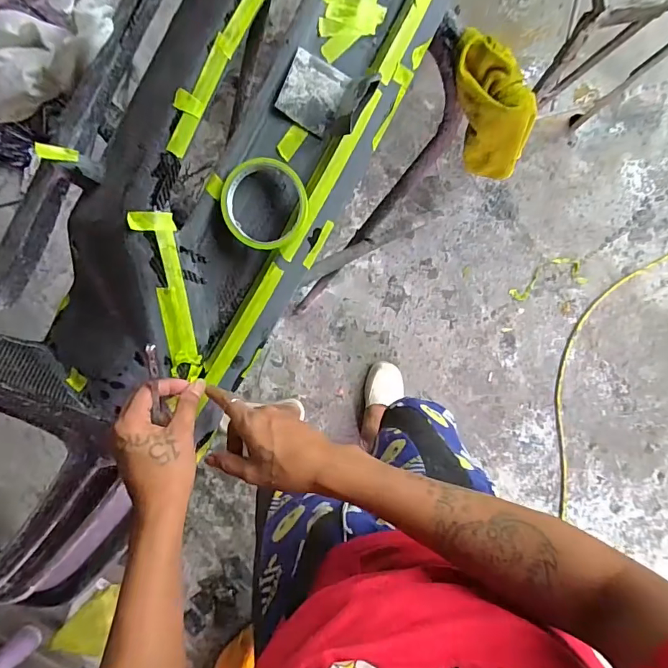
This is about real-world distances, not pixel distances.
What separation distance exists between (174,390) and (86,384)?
0.140 metres

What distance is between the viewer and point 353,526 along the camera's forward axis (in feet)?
1.649

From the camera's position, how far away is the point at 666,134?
1.322m

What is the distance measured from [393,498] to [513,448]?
3.573 feet

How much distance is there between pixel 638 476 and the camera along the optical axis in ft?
4.275

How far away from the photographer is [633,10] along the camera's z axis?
0.725 m

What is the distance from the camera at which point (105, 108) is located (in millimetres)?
554

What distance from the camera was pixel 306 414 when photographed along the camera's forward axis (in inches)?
53.43

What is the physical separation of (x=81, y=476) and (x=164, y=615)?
24.4 centimetres

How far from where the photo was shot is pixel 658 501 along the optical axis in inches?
50.99

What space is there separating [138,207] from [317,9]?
27.4 centimetres

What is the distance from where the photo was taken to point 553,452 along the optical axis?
1325mm

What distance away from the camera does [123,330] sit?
1.599ft

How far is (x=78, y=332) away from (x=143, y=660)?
358 mm

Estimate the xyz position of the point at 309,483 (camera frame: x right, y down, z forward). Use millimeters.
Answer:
(-22, 134, 396)

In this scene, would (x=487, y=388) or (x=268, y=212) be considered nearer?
(x=268, y=212)

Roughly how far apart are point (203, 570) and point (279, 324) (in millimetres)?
837

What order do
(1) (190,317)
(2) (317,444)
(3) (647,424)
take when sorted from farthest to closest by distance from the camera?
(3) (647,424) > (1) (190,317) > (2) (317,444)

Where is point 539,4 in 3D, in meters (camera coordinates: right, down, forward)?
(0.602, -0.967, 1.298)

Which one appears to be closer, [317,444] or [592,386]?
[317,444]

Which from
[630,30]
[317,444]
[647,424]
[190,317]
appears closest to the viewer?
[317,444]

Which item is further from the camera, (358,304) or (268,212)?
(358,304)

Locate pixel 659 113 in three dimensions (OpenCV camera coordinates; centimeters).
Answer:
(97.1, -66.0, 132.1)
